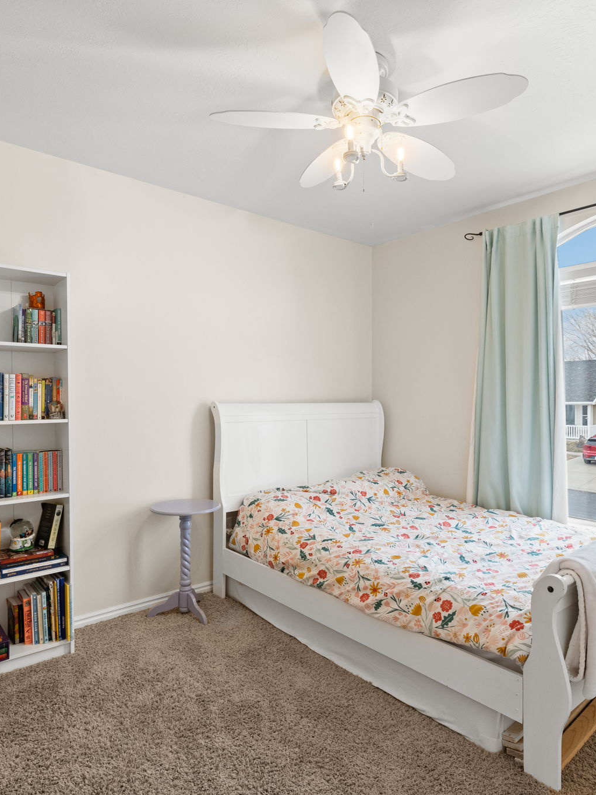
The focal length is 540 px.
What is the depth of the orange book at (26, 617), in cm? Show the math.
Endpoints: (23, 590), (28, 644)
Physical size ≈ 25.6 cm
Size in pixels = √((28 − 23)² + (644 − 590)²) = 54 px
Depth = focal length × physical size ÷ size in pixels = 540 × 25.6 ÷ 54 = 256.0 cm
